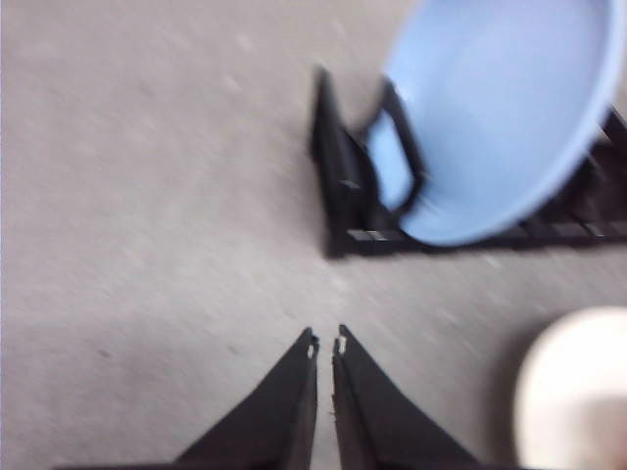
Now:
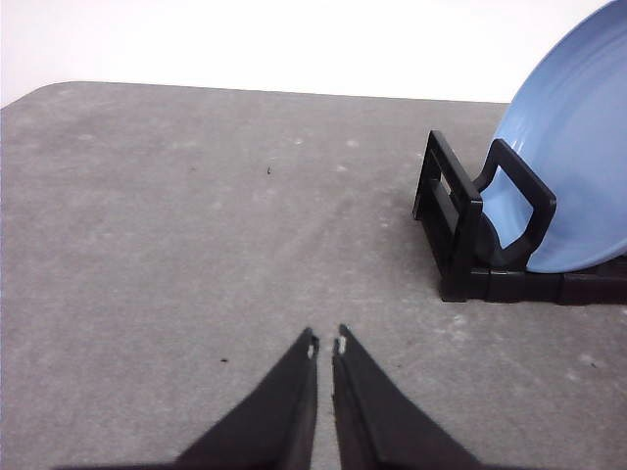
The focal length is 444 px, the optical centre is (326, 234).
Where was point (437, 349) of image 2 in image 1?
[315, 318]
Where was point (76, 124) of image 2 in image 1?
out of view
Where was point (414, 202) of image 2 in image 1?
[309, 138]
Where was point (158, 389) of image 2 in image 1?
[39, 394]
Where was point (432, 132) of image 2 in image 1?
[323, 73]
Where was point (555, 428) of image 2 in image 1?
[406, 389]
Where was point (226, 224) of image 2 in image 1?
[98, 175]
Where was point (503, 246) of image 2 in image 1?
[383, 199]
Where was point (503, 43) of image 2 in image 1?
out of view
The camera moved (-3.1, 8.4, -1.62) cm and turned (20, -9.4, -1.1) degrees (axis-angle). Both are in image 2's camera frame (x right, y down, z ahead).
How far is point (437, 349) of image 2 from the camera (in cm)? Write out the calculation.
Same point in image 1: (315, 318)
Lens distortion: small
With the camera's turn undone = (315, 318) rotated by (-20, 9.4, 1.1) degrees = (389, 500)
Parallax in y = 500 - 349 = 151 px
Pixels from centre = 500 - 234 = 266 px
Depth = (focal length * move down - pixels from centre * move ahead) / parallax = (444 * 8.4 - 266 * (-1.62)) / 151 = (3729.6 - (-430.92)) / 151 = 4160.52 / 151 = 27.6 cm
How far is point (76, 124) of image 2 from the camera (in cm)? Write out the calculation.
Same point in image 1: out of view, so can't triangulate
Depth by eye ≈ 53.9 cm
